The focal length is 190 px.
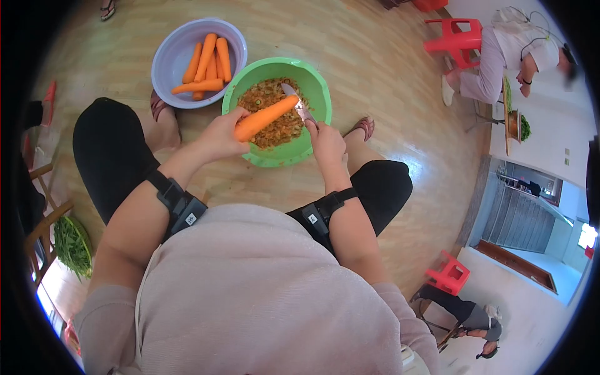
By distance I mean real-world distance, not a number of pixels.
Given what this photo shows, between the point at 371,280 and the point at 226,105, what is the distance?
0.549 meters

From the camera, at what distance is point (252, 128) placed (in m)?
0.330

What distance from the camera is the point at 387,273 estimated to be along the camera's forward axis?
1303 mm

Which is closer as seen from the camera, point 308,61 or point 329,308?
point 329,308

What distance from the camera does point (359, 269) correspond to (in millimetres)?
312

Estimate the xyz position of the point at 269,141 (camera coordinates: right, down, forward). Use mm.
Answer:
(-140, -146, 645)

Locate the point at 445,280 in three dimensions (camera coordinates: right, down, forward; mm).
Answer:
(1500, 1075, 1538)

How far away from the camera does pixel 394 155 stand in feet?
3.158

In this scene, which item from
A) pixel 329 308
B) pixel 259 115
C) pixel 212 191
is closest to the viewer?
pixel 329 308

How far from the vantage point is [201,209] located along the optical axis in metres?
0.257

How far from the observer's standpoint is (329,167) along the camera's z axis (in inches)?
14.93

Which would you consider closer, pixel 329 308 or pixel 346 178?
pixel 329 308

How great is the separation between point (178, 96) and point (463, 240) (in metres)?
3.014

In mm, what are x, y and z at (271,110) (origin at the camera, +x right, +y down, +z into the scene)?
(-75, -143, 349)

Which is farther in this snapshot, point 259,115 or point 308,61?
point 308,61

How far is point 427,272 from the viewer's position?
1653 millimetres

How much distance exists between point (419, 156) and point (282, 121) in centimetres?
87.7

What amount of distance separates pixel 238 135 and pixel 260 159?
9.07 inches

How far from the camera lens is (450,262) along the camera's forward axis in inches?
64.48

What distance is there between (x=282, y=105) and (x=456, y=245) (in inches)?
102.98

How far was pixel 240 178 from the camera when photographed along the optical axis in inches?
25.75

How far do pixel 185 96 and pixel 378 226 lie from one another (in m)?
0.664

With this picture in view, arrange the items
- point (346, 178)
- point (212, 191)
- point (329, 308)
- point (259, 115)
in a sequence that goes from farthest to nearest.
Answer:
point (212, 191)
point (346, 178)
point (259, 115)
point (329, 308)
